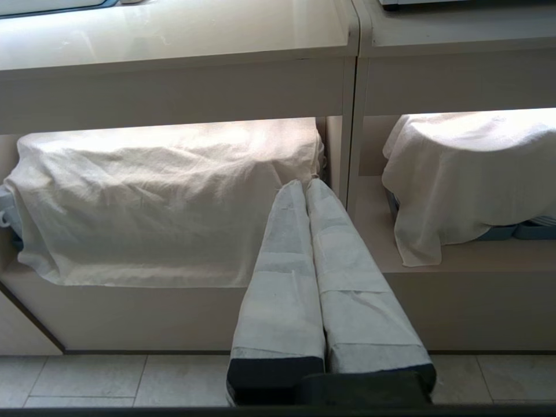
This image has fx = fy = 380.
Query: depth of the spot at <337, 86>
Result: I'd estimate 546 millimeters.
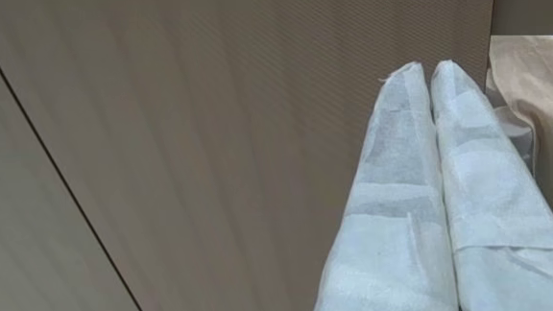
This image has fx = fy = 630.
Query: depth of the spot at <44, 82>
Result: I'd estimate 576 millimeters.
